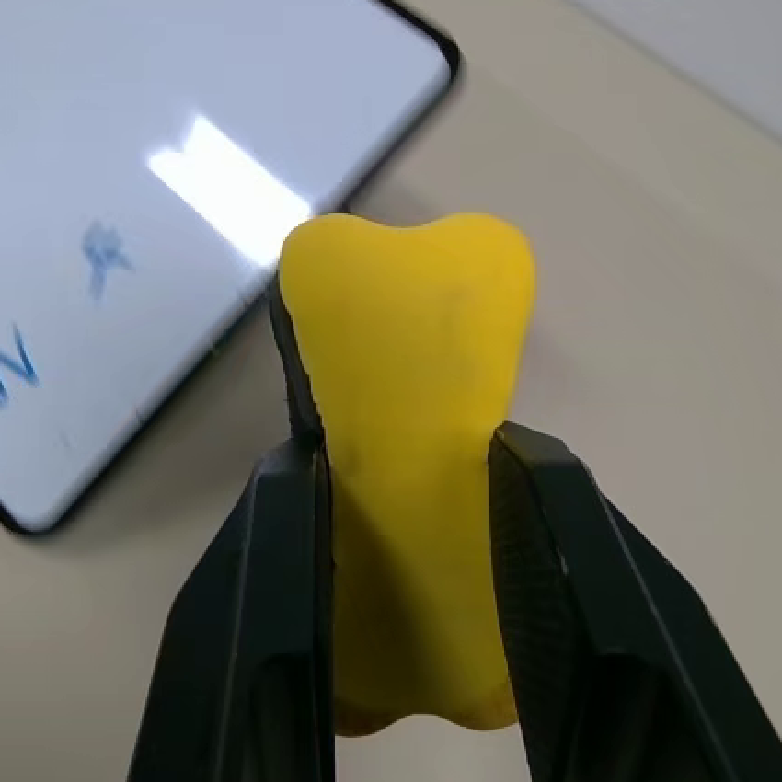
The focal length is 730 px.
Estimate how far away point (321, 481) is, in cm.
8.8
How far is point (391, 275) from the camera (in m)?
0.100
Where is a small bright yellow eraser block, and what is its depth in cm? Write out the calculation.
Position in the image: (409, 315)
Edges: (406, 229), (413, 713)
Size in the image = √((413 − 406)² + (713 − 229)²) = 484 px
Actual size ≈ 6.6 cm
Distance from the camera = focal length × actual size ÷ size in the image = 730 × 6.6 ÷ 484 = 10.0 cm
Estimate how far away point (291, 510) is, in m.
0.075
